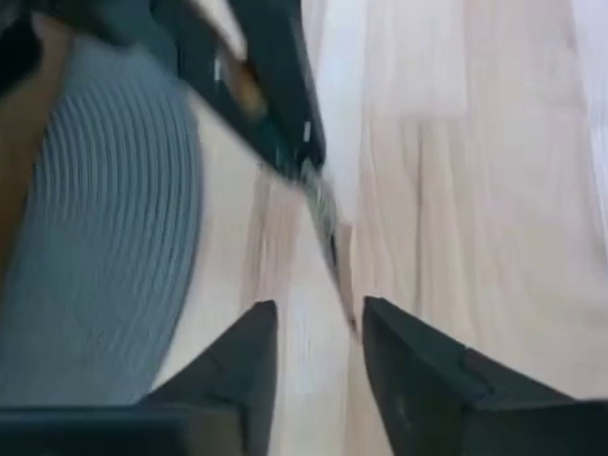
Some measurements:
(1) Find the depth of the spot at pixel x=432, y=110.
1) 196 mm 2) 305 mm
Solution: 1)
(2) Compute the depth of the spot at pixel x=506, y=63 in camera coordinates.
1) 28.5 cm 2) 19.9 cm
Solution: 2)
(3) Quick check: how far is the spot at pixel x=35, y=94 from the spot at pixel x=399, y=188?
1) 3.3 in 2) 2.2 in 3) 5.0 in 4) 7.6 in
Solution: 4)
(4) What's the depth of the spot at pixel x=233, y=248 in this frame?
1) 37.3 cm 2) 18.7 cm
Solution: 2)
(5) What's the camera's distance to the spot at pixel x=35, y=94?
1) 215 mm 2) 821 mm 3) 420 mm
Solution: 1)
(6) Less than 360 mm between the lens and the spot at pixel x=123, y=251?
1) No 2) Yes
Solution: 2)
